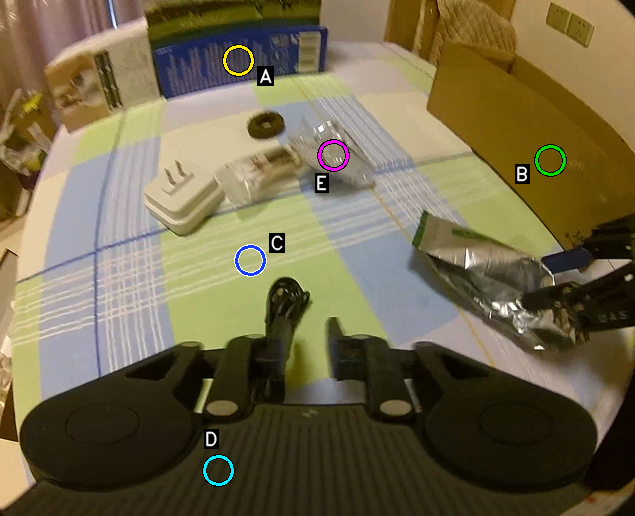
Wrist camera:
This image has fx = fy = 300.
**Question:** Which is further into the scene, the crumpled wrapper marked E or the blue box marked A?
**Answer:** The blue box is the more distant one.

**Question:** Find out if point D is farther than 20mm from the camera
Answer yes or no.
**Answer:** Yes.

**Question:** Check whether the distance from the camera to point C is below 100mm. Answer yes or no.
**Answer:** No.

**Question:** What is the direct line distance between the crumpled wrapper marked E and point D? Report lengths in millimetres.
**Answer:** Looks like 258mm.

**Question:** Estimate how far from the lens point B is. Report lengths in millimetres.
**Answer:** Point B sits about 243mm away.

